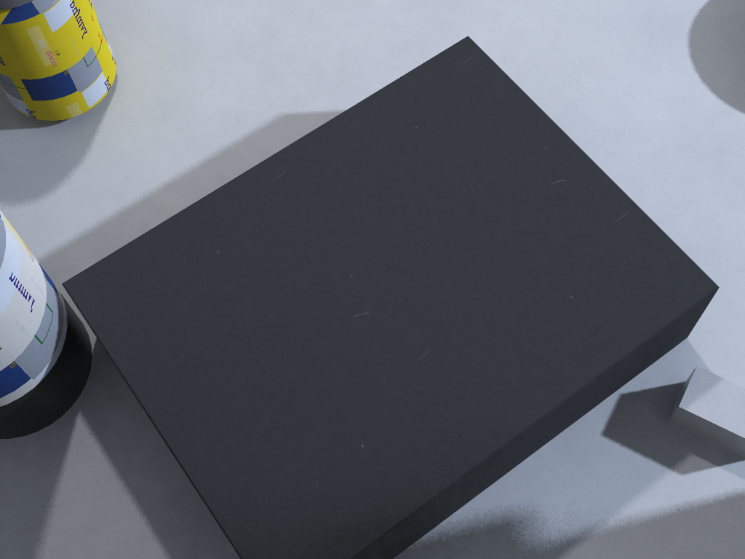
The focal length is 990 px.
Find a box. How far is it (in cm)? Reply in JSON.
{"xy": [388, 314], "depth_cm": 43.4}
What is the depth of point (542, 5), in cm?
58.3
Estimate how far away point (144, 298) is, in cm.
44.2
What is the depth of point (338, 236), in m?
0.452
